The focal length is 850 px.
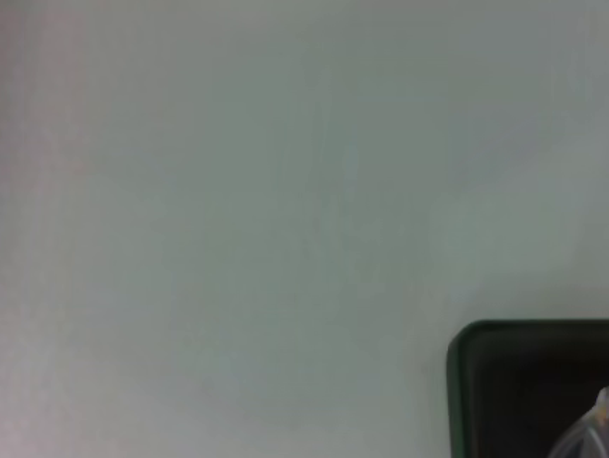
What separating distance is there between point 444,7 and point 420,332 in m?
0.106

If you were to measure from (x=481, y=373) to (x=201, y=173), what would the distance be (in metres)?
0.097

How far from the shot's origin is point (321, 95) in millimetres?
261

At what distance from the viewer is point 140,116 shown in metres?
0.253

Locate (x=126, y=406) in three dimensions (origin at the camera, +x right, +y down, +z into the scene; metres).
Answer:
(-0.046, 0.047, 0.227)

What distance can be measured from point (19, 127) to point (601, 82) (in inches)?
6.96

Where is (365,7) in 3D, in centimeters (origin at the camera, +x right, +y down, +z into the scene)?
(1.9, -6.9, 27.2)

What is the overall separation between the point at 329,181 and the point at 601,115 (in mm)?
91

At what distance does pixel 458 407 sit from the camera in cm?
22.7

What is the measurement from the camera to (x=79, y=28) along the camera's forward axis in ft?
0.852

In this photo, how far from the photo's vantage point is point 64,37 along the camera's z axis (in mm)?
258

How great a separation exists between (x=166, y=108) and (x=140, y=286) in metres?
0.054

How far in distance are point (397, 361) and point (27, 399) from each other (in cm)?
9.8

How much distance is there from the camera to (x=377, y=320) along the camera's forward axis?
24.0 centimetres

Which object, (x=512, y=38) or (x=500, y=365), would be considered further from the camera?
(x=512, y=38)

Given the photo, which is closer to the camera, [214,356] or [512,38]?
[214,356]

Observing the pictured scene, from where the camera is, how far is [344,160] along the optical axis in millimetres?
255

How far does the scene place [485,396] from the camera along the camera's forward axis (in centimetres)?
22.7

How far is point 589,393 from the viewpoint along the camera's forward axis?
0.231 m

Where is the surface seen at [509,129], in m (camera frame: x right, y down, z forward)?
(0.063, -0.031, 0.263)
